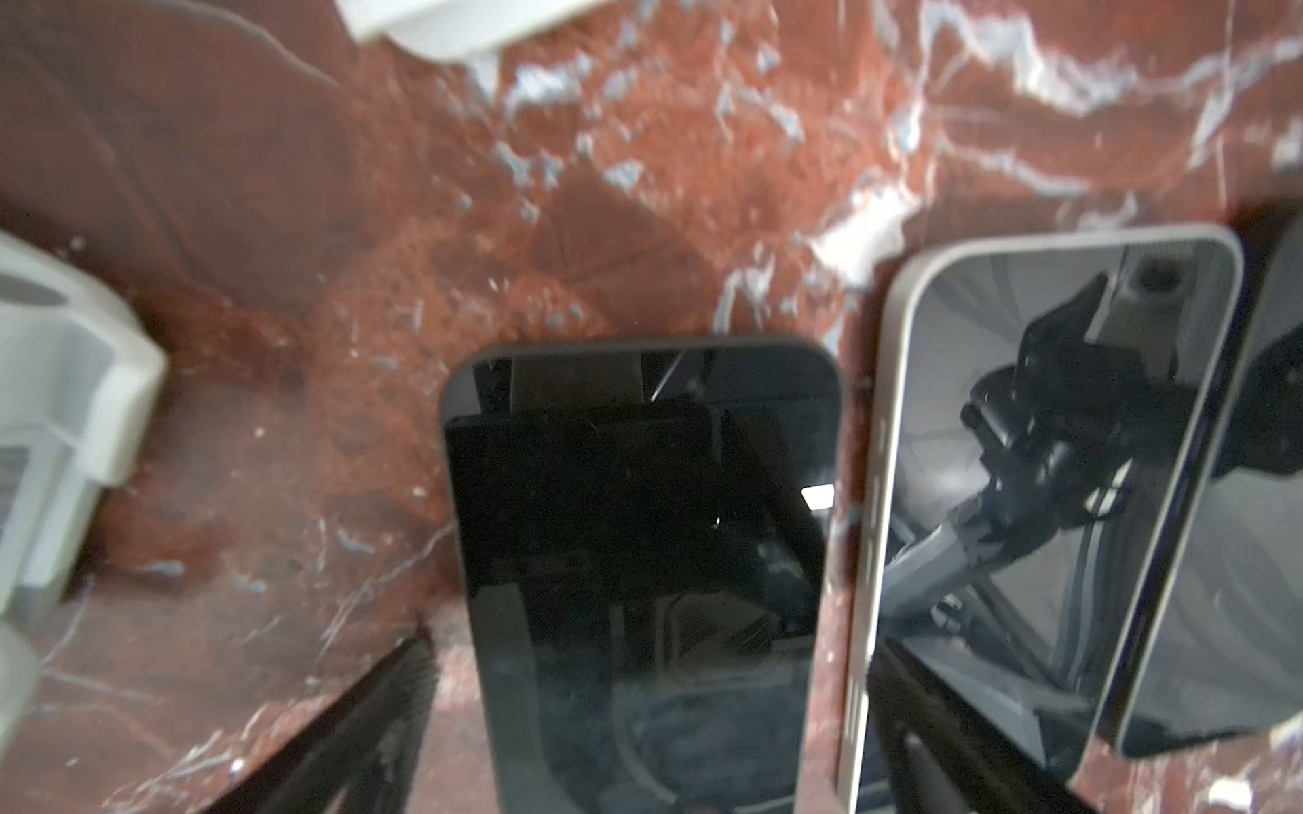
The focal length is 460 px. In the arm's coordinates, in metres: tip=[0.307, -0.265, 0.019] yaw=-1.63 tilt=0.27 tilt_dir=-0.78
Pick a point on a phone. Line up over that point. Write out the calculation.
Phone: at (634, 551)
Spot straight below the gripper: (647, 653)
Error right in the image ≈ -0.002 m
Error up in the image ≈ 0.024 m
Image right, in the arm's axes = (cos(yaw), sin(yaw)) = (cos(-1.63), sin(-1.63)) = (-0.059, -0.998)
Image up, in the arm's axes = (-sin(yaw), cos(yaw)) = (0.998, -0.059)
Move = error right · image right + error up · image up = -0.002 · (-0.059, -0.998) + 0.024 · (0.998, -0.059) = (0.024, 0.001) m
Target = tip + move = (0.307, -0.265) + (0.024, 0.001) = (0.331, -0.264) m
Length of the move = √(0.024² + 0.001²) = 0.024 m
Lined up before the move (within 0.02 m)? 0.024 ≥ 0.02, so no
